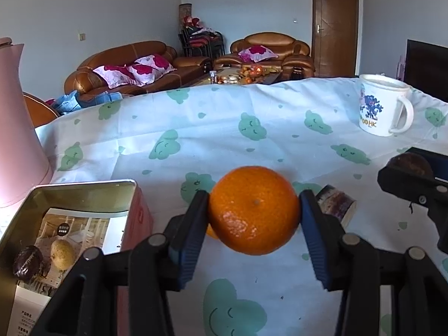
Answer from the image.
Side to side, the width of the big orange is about 4.4 cm.
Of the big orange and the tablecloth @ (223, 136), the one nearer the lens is the big orange.
